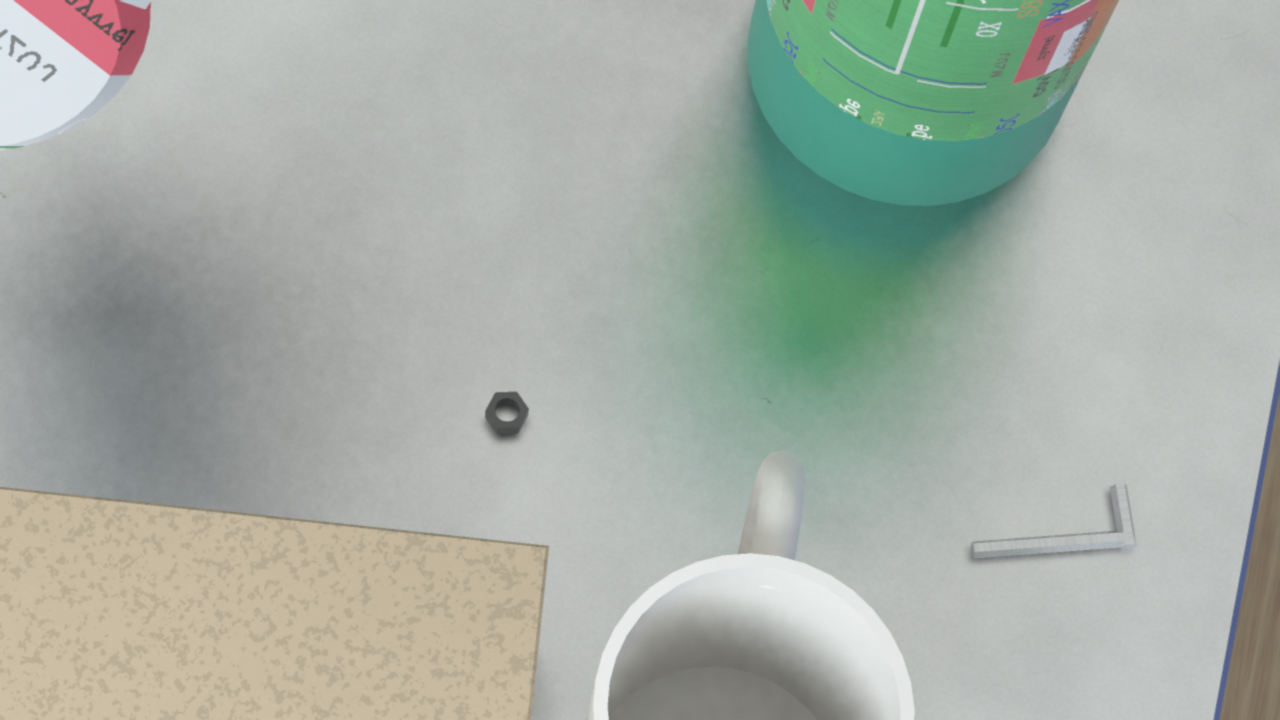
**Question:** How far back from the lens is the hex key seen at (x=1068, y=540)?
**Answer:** About 701 mm.

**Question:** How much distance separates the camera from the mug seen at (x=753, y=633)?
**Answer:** The depth is 651 mm.

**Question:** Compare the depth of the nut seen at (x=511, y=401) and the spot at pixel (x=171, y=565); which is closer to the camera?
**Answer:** The spot at pixel (x=171, y=565) is the nearer one.

